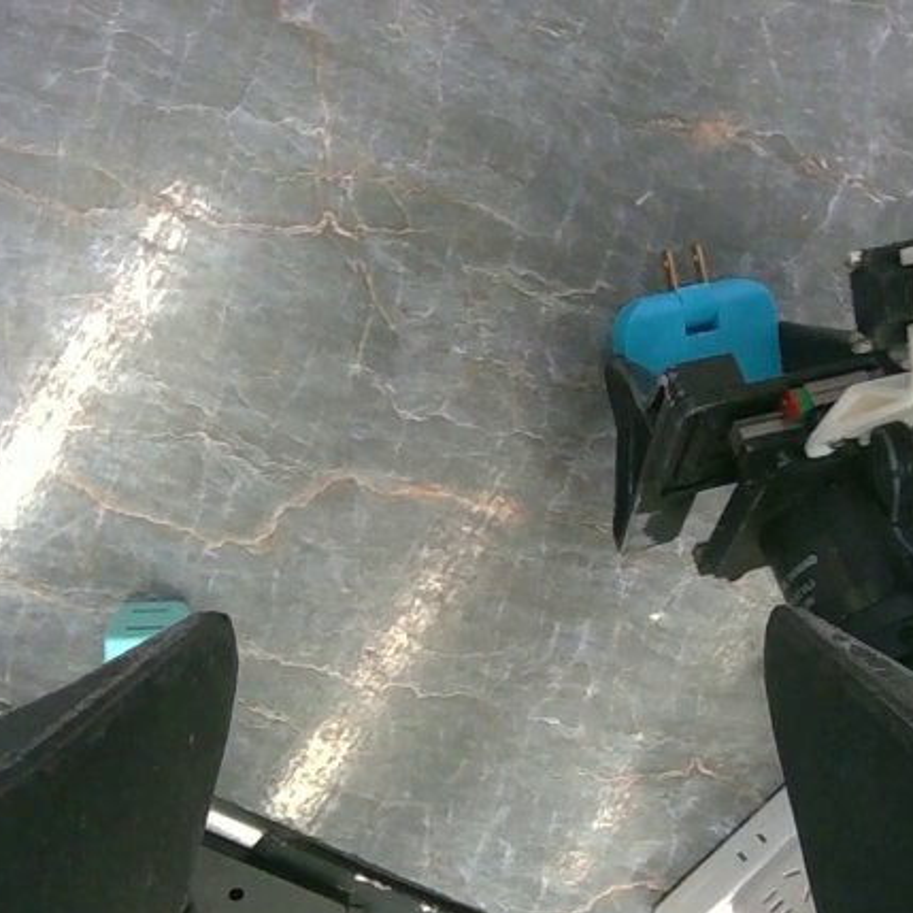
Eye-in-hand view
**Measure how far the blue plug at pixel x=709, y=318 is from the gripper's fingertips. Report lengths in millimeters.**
224 mm.

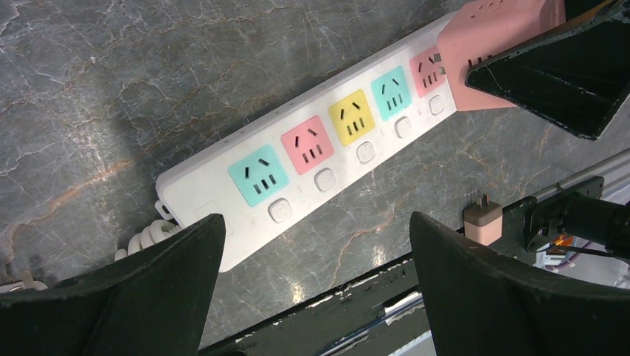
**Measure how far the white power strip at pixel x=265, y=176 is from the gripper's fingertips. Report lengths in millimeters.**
85 mm.

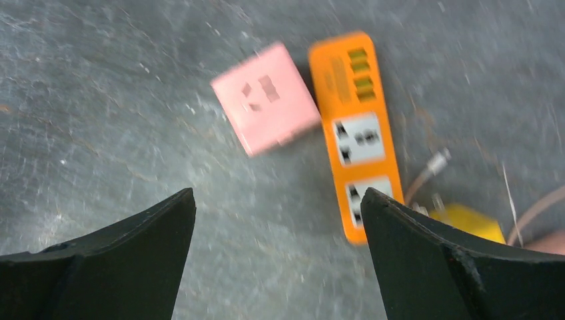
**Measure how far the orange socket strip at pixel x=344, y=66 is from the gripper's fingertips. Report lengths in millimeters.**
122 mm.

